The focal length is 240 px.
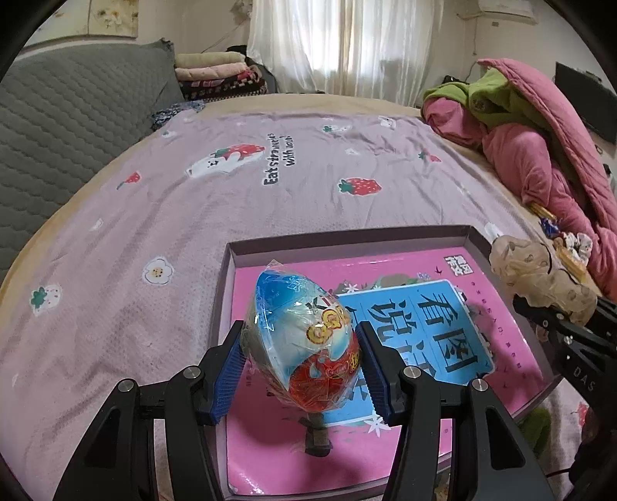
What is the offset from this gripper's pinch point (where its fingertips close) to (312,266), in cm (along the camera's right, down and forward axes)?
(0.8, -3.3, 11.6)

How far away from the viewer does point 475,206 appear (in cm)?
34.8

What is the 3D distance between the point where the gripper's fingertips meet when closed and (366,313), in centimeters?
9.2

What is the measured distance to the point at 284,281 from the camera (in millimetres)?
105

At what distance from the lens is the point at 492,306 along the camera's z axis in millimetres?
197

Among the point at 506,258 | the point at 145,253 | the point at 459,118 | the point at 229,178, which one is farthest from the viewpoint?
the point at 459,118

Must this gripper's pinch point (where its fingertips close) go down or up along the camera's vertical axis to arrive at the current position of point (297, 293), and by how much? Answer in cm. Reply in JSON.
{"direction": "up", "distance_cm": 2.2}

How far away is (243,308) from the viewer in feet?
0.69

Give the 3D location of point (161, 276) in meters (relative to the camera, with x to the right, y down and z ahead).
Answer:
(-0.154, 0.013, 0.223)

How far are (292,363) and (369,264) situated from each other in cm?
18.1

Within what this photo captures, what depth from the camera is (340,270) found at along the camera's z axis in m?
0.24

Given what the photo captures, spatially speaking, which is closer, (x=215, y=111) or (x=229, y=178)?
(x=229, y=178)

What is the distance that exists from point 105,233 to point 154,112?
3.416 feet

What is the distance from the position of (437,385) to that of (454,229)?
256 millimetres

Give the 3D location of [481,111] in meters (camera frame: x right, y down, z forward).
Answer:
(0.630, -0.548, 0.538)

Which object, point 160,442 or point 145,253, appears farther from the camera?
point 145,253

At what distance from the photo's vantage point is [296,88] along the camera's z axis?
2007 mm

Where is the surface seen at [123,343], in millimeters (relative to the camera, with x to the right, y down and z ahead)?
(-171, 74, 167)

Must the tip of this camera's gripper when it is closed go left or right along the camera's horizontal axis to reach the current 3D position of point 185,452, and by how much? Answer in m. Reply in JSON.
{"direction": "left", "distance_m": 0.030}

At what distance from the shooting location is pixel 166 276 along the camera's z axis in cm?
22.3

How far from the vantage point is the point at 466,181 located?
0.41 m

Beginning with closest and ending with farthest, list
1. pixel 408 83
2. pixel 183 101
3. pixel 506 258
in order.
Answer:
pixel 506 258 → pixel 183 101 → pixel 408 83

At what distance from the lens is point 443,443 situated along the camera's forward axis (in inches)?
4.49

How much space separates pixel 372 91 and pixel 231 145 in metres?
2.52

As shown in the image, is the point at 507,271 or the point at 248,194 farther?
the point at 248,194

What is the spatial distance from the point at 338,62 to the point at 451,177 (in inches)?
94.86

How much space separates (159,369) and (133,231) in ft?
0.70
